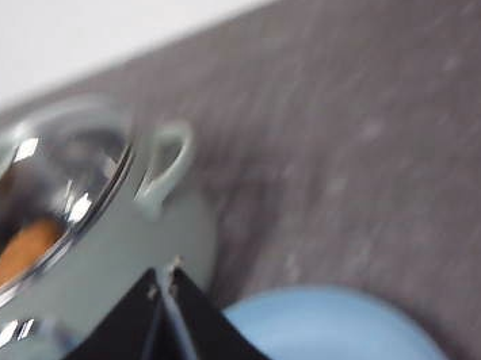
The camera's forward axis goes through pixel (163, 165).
- Give the coordinates of the handle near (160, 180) relative to where the fingertips meet when the gripper is closed, in metres, camera axes x right, y down, z forward.
= (-0.002, -0.016, 0.259)
